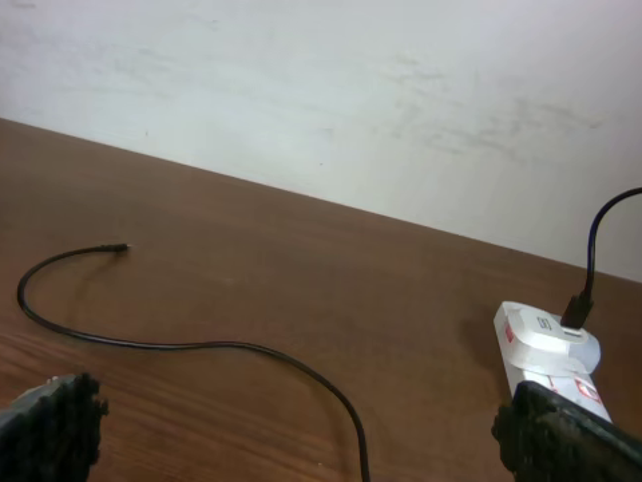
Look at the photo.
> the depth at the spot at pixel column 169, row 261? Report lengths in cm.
42.7 cm
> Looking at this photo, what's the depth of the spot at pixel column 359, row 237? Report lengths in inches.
22.1 in
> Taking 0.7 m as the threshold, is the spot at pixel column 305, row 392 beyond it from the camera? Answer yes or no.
no
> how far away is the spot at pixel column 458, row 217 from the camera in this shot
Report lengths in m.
0.618 m
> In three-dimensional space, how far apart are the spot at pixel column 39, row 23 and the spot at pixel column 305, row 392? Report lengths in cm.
62.4 cm
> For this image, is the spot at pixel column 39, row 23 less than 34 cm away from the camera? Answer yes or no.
no
